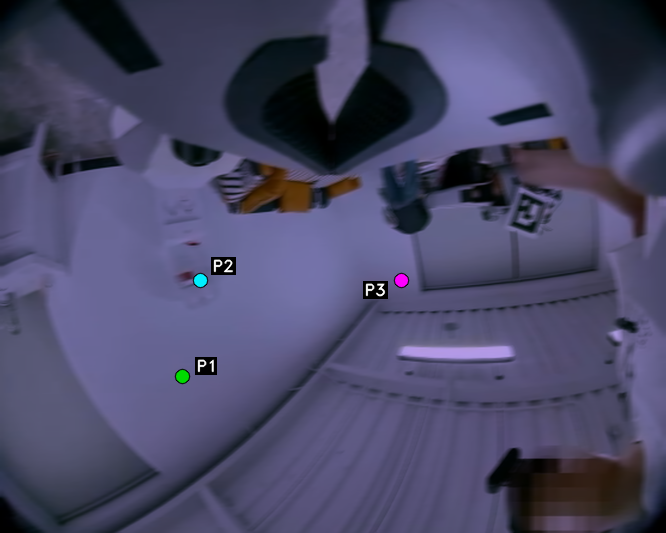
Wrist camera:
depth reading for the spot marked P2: 1.1 metres
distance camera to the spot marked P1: 1.1 metres
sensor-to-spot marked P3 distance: 3.4 metres
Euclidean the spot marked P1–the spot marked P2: 0.9 metres
